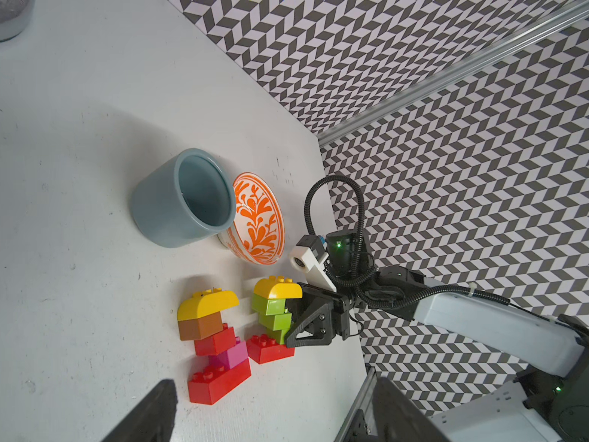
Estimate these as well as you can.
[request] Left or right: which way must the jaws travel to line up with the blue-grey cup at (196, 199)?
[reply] Left, judging by the image.
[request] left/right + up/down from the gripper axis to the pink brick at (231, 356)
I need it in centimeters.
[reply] It's 3.5 cm to the left and 14.6 cm down.
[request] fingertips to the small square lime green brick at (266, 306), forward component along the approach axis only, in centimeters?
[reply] 19.1 cm in the pointing direction.
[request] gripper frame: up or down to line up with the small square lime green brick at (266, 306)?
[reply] The gripper should go down.
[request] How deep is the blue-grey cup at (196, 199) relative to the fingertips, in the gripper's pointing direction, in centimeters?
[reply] Still 21.0 cm.
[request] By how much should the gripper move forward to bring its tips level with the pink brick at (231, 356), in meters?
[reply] Approximately 0.134 m.
